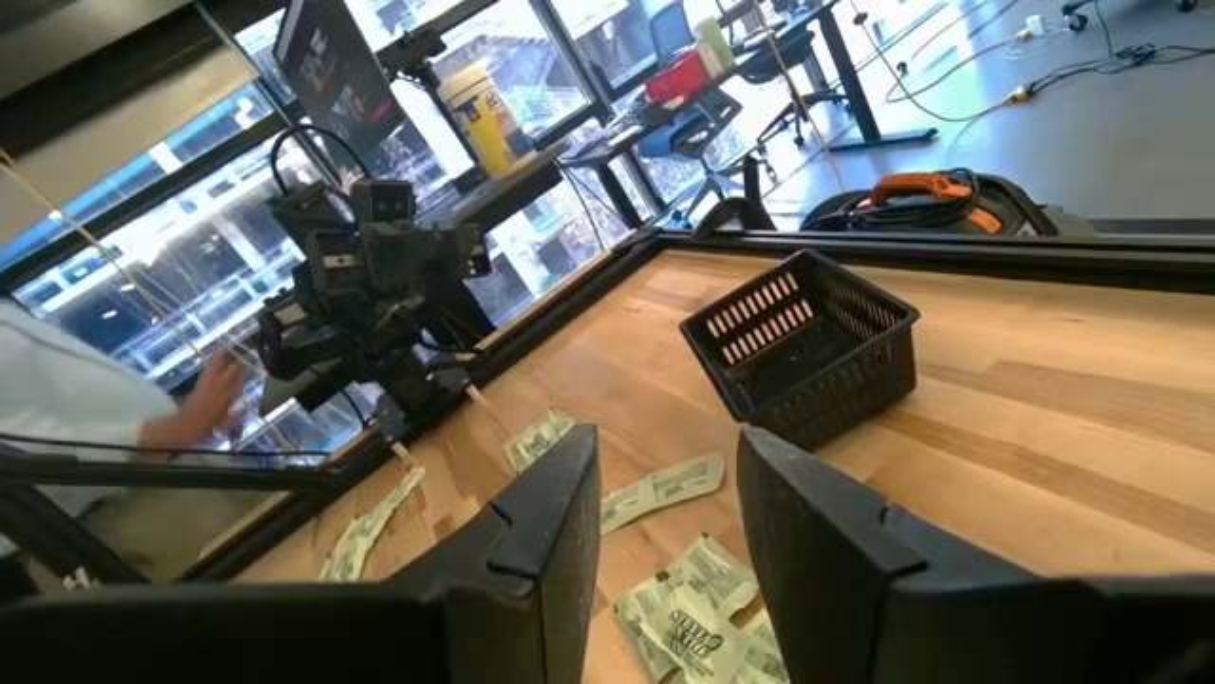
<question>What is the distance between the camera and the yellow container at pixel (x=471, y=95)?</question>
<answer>It's roughly 53.8 inches from the lens.</answer>
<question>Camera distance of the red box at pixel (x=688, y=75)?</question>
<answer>Close to 95.9 inches.</answer>
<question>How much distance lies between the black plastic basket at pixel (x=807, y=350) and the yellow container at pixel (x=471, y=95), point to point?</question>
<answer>It's about 46.0 inches.</answer>
